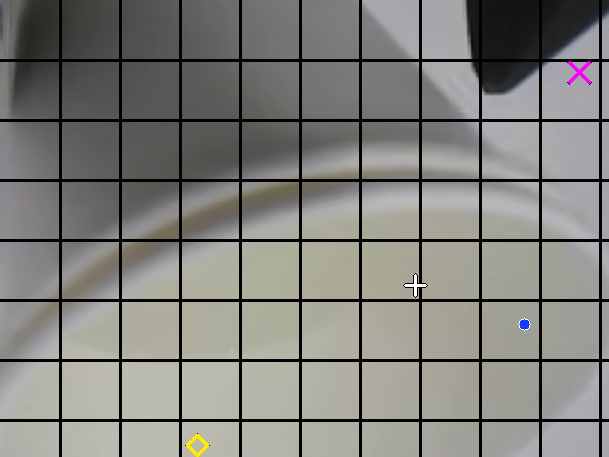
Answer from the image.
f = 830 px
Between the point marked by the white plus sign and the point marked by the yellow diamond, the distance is 4 cm.
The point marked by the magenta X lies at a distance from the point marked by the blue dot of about 10 cm.
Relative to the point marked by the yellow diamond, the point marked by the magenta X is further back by 7 cm.
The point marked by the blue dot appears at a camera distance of 11 cm.
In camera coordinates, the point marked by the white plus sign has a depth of 13 cm.
